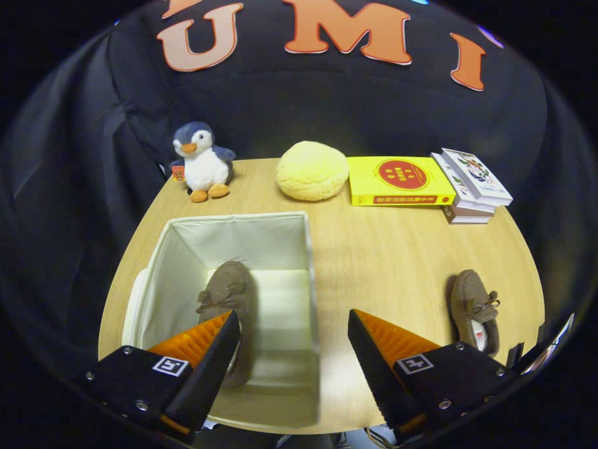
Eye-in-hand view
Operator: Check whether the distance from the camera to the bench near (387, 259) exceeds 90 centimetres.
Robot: no
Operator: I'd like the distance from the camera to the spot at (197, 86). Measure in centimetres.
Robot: roughly 51.4 centimetres
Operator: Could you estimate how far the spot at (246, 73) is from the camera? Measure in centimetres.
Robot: roughly 48.0 centimetres
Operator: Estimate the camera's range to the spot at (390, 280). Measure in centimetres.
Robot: roughly 35.5 centimetres
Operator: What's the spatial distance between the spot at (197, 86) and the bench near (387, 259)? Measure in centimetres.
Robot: roughly 81.1 centimetres
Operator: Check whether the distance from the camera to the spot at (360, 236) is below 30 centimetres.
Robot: no
